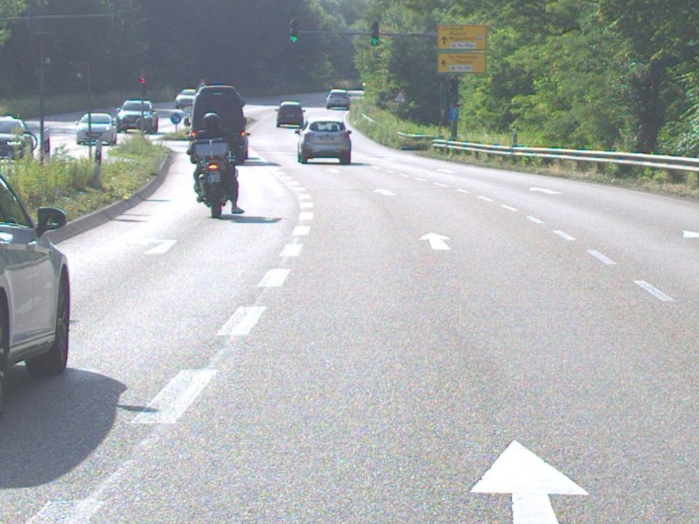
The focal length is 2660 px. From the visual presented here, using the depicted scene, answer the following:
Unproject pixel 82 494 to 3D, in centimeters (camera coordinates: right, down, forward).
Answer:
(-112, 97, 1131)

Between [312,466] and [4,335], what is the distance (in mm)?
2188

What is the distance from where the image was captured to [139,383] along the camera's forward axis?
53.0 ft

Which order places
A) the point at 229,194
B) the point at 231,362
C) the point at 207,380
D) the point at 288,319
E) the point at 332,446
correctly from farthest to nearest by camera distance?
the point at 229,194
the point at 288,319
the point at 231,362
the point at 207,380
the point at 332,446

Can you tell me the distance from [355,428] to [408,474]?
1769 millimetres

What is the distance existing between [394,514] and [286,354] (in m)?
7.47

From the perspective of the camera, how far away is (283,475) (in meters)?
11.8

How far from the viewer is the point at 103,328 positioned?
66.7 feet

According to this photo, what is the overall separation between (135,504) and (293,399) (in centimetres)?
407

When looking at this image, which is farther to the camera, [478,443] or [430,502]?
[478,443]

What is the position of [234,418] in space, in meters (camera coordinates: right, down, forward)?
(-0.61, 0.82, 14.12)

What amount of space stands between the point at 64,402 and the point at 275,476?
11.2 feet

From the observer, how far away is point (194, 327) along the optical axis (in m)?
20.5

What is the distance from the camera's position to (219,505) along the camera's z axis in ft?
35.5

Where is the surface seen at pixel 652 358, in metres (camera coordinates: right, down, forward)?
(2.00, 0.63, 17.52)

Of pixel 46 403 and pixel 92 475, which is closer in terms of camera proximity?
pixel 92 475

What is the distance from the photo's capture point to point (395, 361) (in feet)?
57.2

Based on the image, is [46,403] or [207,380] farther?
[207,380]

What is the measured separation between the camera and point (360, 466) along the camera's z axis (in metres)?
12.1

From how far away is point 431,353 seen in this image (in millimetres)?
18080

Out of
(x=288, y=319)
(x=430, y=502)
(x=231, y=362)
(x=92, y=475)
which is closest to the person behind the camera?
(x=430, y=502)

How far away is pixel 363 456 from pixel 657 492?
5.79ft

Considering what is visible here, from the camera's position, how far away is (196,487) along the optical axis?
37.6 feet
